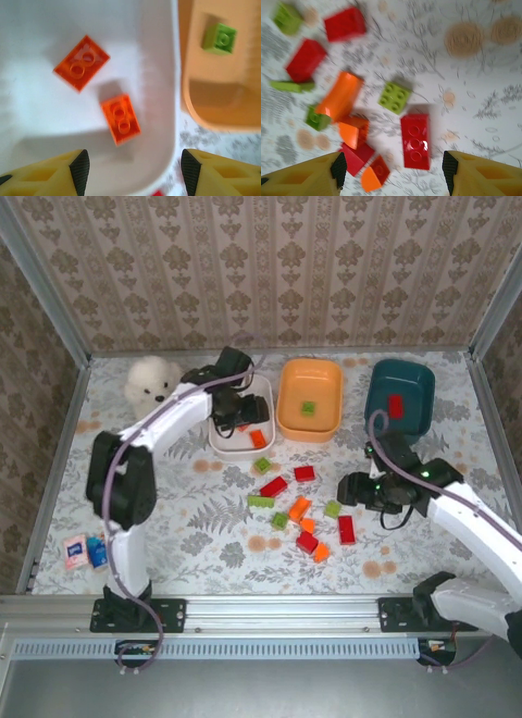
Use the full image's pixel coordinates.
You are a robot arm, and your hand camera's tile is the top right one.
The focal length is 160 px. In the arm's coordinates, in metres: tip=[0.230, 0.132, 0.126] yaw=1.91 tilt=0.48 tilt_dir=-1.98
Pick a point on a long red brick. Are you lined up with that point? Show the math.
Long red brick: pixel (414, 141)
Spot straight below the gripper: (422, 120)
Offset right in the picture ≈ -0.009 m
Offset up in the picture ≈ -0.026 m
Picture right, in the arm's axes = (cos(yaw), sin(yaw)) = (cos(1.91), sin(1.91)) = (-0.333, 0.943)
Picture up, in the arm's axes = (-sin(yaw), cos(yaw)) = (-0.943, -0.333)
Move = offset right · picture right + offset up · picture up = -0.009 · (-0.333, 0.943) + (-0.026) · (-0.943, -0.333) = (0.028, 0.000) m
New position = tip + move = (0.230, 0.132) + (0.028, 0.000) = (0.258, 0.132) m
Length of the move = √(0.028² + 0.000²) = 0.028 m
Lined up (within 0.02 m)? 0.028 ≥ 0.02, so no
